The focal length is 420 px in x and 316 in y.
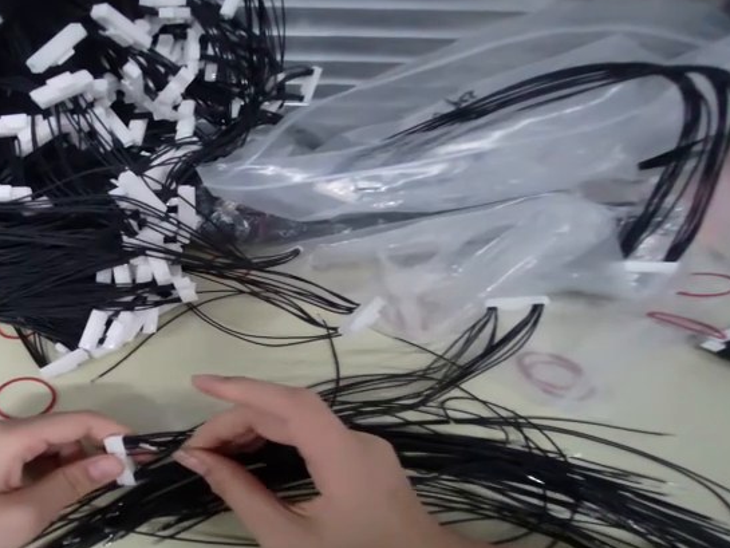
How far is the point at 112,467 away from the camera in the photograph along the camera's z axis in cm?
13.8

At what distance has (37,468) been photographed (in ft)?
0.45

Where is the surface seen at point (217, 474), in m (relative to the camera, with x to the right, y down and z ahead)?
(-0.047, 0.100, 0.145)

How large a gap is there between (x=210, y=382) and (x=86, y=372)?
0.13 metres

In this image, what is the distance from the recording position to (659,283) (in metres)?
0.42

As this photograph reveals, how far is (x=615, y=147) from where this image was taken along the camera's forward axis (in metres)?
0.34

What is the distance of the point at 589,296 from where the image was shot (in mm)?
424

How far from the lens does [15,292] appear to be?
19.7 centimetres

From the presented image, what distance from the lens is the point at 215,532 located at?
6.40 inches

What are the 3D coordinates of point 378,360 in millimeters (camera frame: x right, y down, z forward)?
(11, 72, 299)

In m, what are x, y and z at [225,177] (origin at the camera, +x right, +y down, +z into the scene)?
(-0.080, -0.081, 0.275)

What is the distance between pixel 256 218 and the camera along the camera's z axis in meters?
0.34

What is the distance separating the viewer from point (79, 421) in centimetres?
13.7

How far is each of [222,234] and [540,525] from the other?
0.932 feet
